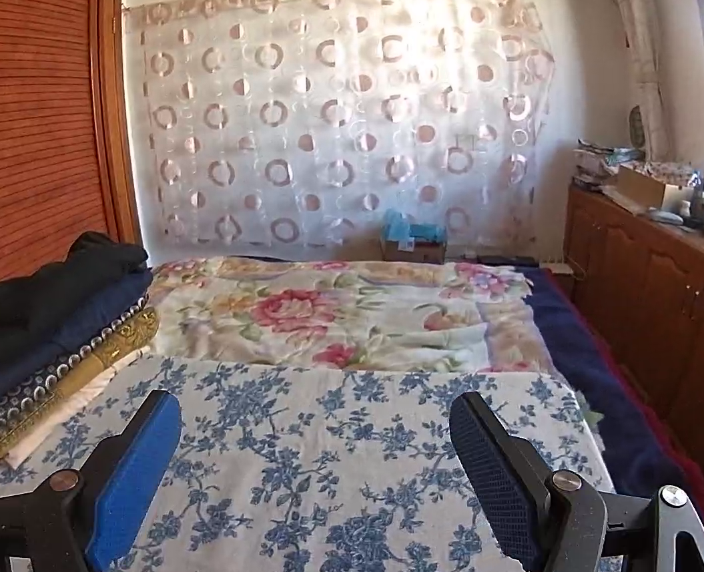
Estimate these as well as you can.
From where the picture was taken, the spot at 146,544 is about 23.6 centimetres away.
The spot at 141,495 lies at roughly 7.9 centimetres from the camera.
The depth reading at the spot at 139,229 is 209.4 centimetres.
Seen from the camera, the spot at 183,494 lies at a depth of 28.7 centimetres.
